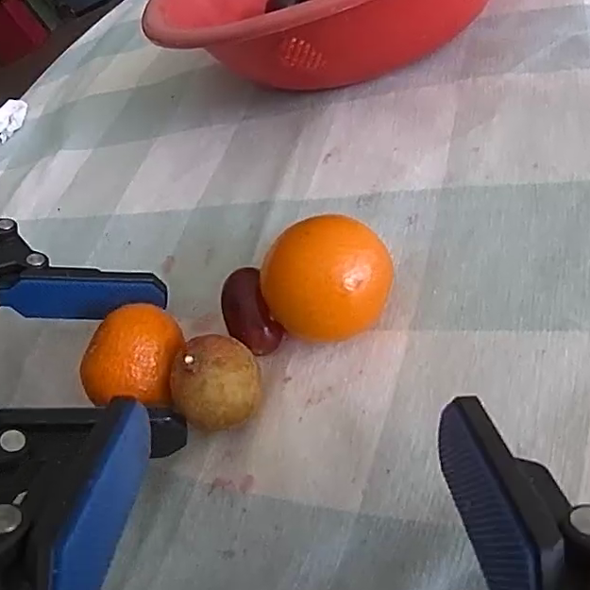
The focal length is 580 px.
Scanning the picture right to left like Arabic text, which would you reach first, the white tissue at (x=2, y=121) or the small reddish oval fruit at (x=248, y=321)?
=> The small reddish oval fruit
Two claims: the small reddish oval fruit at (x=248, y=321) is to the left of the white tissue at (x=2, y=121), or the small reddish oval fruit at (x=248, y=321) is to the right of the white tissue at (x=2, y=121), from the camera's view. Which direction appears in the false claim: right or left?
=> Left
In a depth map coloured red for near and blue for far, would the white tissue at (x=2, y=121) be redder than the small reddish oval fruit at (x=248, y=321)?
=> No
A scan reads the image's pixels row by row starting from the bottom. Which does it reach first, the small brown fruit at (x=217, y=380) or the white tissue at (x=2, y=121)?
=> The small brown fruit
